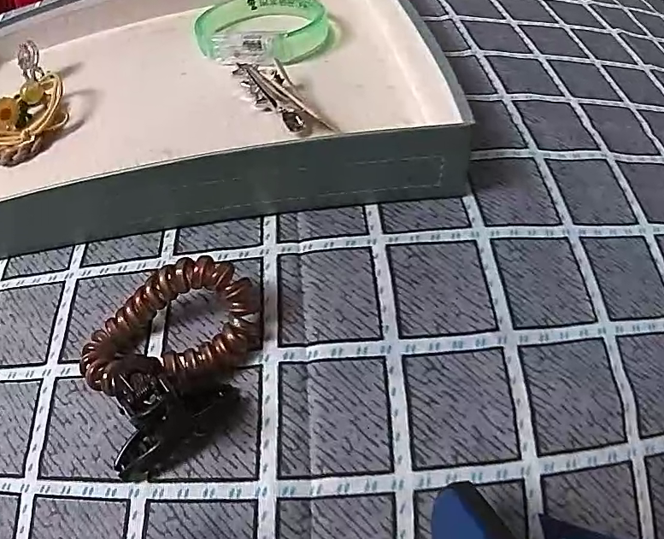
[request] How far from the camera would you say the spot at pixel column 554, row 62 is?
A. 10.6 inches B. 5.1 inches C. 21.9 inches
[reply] A.
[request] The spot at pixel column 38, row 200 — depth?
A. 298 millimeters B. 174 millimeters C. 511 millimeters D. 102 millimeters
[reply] B.
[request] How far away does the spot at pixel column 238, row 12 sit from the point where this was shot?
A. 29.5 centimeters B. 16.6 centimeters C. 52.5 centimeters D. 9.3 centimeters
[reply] A.
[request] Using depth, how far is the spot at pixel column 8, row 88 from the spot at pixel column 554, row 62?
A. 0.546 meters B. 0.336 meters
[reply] B.
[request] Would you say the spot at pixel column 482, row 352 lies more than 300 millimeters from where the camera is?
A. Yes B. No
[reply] B.
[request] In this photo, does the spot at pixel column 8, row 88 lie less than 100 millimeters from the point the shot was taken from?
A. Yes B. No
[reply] B.
